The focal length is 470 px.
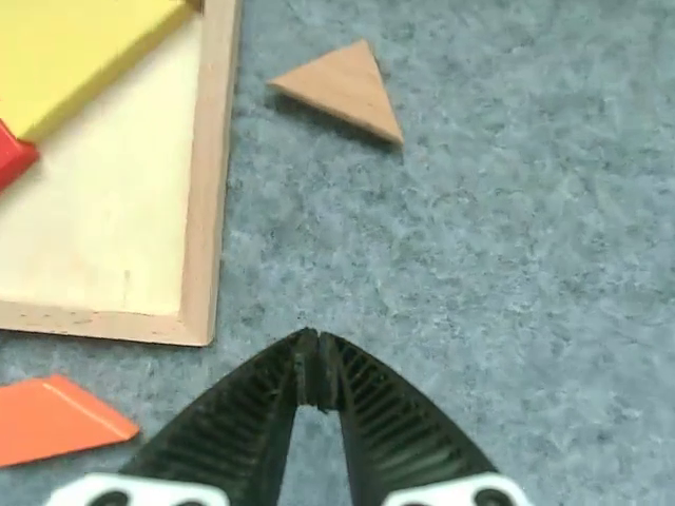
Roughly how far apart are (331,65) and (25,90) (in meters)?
0.095

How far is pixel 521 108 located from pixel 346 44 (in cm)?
6.1

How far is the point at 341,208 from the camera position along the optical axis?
15.9cm

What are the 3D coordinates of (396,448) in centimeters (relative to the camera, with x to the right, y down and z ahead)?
(0.8, 3.5, 8.6)

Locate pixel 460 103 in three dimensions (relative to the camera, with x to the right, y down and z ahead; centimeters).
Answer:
(3.6, -4.9, 15.7)

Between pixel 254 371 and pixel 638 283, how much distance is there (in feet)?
0.431

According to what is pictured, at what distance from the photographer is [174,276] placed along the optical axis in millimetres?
160

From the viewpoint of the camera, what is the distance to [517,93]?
0.515ft

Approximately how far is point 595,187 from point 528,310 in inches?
1.83

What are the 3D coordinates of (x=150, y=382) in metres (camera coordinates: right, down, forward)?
(-0.068, 0.044, 0.164)

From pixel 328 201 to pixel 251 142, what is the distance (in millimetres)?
32

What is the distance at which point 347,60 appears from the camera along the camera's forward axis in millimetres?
147

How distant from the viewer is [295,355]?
113mm

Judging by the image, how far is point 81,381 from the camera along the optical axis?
16.4 centimetres

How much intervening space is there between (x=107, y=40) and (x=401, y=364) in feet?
0.458

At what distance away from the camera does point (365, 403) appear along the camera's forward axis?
0.325ft

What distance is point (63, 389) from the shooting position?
6.18 inches

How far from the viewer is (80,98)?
152 mm
